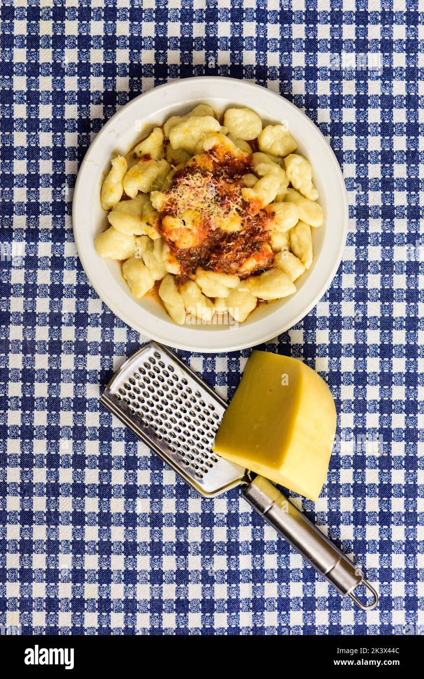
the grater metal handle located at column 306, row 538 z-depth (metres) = 0.57
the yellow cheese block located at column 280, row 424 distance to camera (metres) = 0.53
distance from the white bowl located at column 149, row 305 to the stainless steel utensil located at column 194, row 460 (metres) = 0.12
